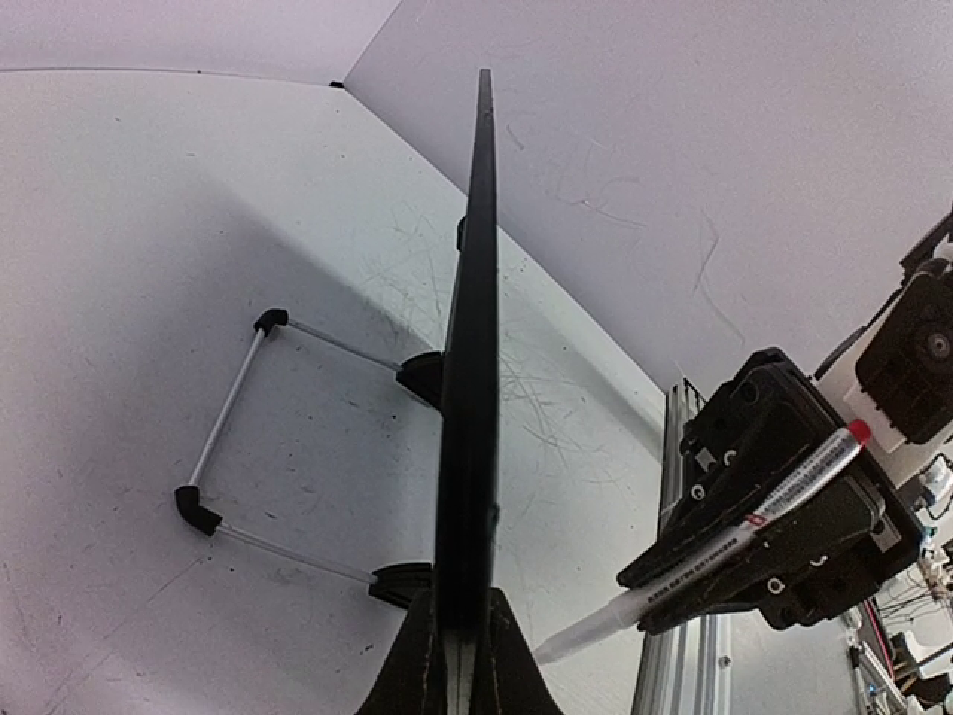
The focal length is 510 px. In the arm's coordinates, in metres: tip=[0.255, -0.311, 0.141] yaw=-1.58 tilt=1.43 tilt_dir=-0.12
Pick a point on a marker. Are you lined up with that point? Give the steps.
Marker: at (825, 462)
Going straight down, the gripper lands at: (258, 704)
Error right in the image ≈ 0.090 m
Error up in the image ≈ 0.036 m
Image right, in the arm's axes = (cos(yaw), sin(yaw)) = (cos(-1.58), sin(-1.58)) = (-0.009, -1.000)
Image up, in the arm's axes = (-sin(yaw), cos(yaw)) = (1.000, -0.009)
Move = error right * image right + error up * image up = 0.090 * (-0.009, -1.000) + 0.036 * (1.000, -0.009) = (0.035, -0.090) m
Target = tip + move = (0.255, -0.311) + (0.035, -0.090) = (0.290, -0.401) m
Length of the move = sqrt(0.035^2 + (-0.090)^2) = 0.097 m
Lined up (within 0.02 m)? 0.097 >= 0.02, so no
